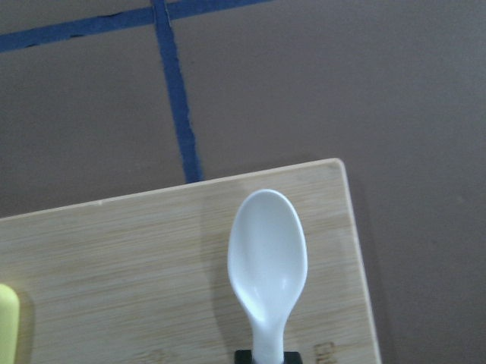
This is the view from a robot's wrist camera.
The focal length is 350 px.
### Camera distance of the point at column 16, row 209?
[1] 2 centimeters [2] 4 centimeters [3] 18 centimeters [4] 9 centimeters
3

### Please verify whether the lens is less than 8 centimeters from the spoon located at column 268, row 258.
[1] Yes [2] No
2

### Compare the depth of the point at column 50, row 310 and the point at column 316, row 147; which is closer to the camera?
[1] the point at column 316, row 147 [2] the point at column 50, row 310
2

